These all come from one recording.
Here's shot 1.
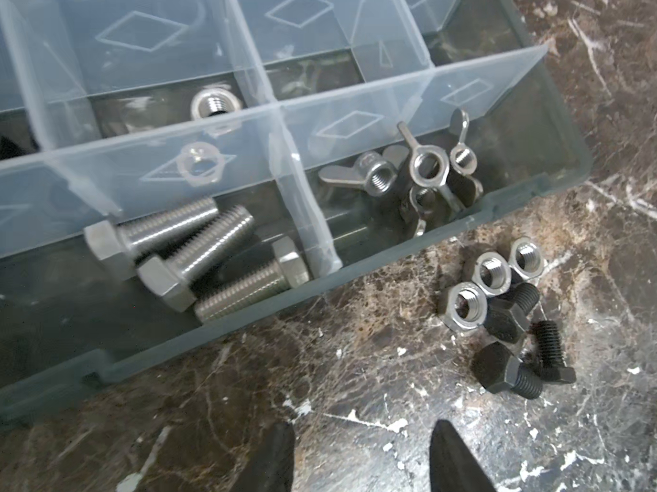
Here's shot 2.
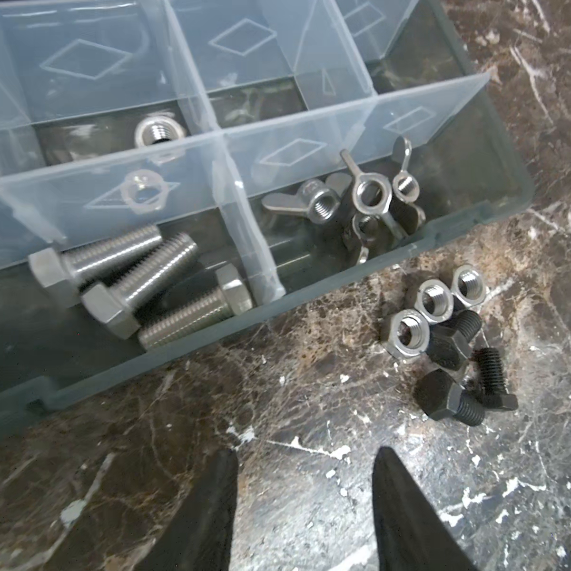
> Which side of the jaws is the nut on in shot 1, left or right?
Left
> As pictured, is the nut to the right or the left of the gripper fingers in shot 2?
Left
